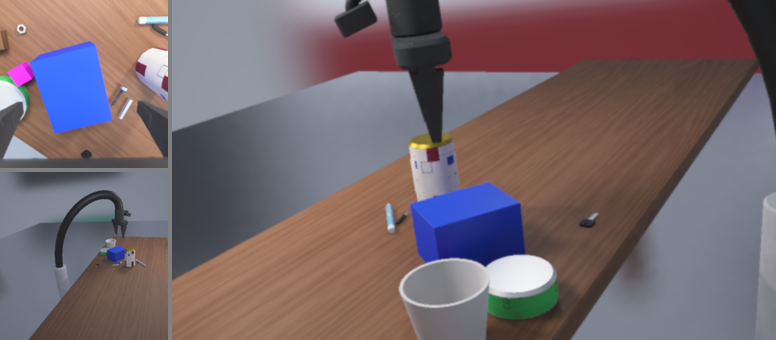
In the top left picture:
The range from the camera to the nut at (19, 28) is two hundred seventy-three millimetres.
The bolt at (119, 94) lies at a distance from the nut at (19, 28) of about two hundred five millimetres.
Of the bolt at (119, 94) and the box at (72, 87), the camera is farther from the bolt.
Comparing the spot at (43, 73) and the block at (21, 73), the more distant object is the block at (21, 73).
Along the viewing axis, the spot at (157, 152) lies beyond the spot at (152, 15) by eighty-six millimetres.
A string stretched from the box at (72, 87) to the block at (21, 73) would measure ninety-four millimetres.
